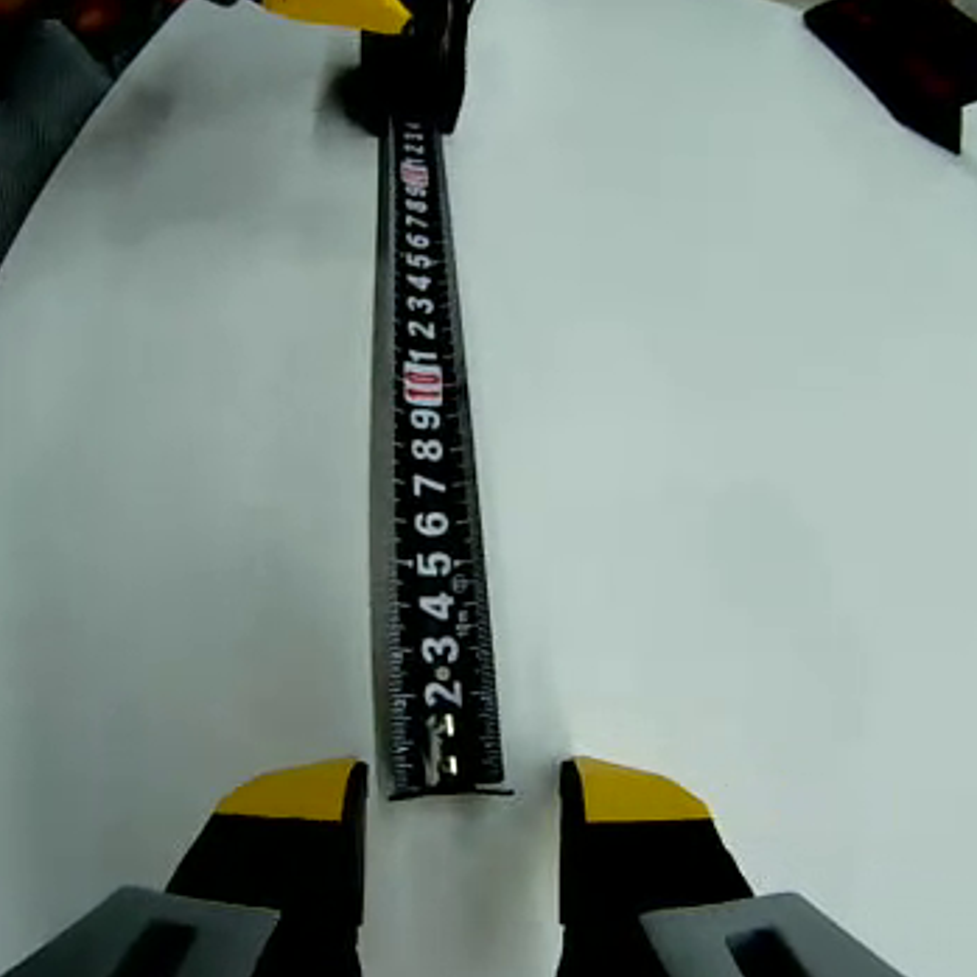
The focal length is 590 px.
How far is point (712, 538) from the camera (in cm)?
15.2
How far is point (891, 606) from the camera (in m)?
0.144
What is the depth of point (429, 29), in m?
0.197
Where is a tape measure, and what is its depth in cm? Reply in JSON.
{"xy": [435, 625], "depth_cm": 13.0}
